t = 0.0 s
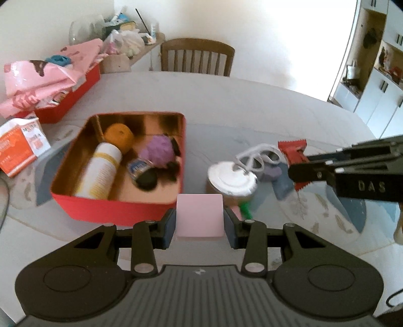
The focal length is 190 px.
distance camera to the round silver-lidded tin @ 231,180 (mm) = 267
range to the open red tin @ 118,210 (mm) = 203
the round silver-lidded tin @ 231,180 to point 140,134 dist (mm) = 194
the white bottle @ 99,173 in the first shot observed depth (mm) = 231
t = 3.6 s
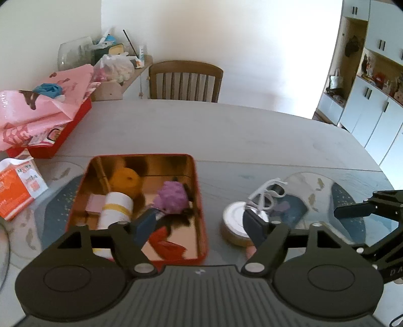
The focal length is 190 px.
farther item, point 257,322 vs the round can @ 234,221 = round can @ 234,221
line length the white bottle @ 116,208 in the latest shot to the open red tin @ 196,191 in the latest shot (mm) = 116
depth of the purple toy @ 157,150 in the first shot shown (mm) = 269
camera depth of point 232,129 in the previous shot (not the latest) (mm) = 395
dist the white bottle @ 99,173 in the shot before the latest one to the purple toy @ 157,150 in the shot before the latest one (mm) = 90
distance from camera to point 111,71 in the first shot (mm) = 597
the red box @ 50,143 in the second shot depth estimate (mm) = 265
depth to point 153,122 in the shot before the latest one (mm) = 327
